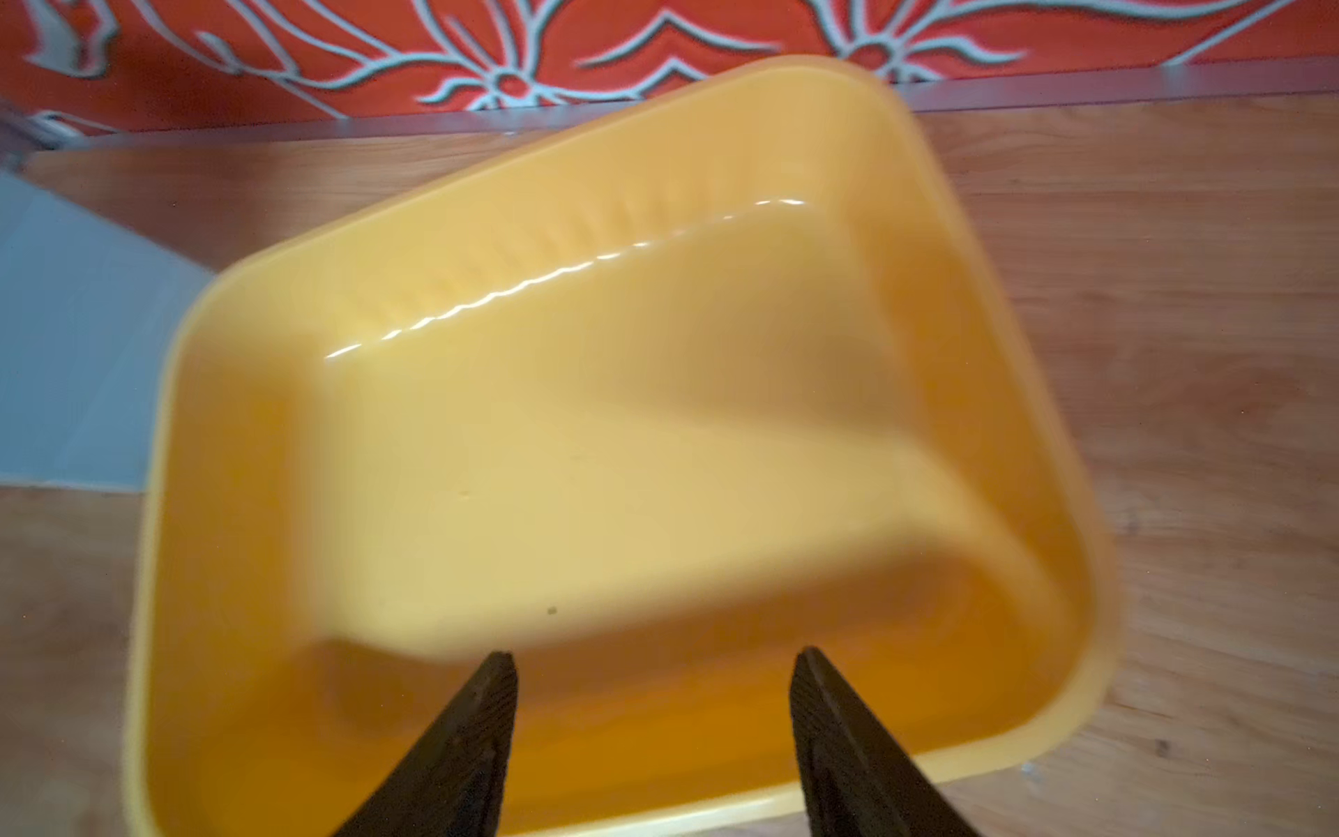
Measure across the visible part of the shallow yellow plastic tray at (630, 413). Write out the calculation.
Physical size ≈ 36.2 cm
Edges: (141, 566), (1041, 382)
Size in pixels = √((1041 − 141)² + (566 − 382)²) = 919 px
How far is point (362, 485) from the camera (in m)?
0.272
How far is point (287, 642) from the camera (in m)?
0.243
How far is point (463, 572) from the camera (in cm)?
24.6
